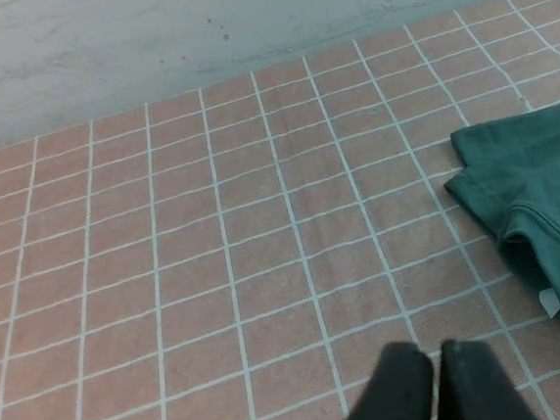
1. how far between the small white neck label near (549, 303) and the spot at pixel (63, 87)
Taking depth into account, the small white neck label near (549, 303) and the spot at pixel (63, 87) are 0.521 meters apart.
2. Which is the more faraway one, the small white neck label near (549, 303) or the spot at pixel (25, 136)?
Of the two, the small white neck label near (549, 303) and the spot at pixel (25, 136), the farther is the spot at pixel (25, 136).
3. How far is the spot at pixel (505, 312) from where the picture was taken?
The spot at pixel (505, 312) is at a depth of 0.488 meters.
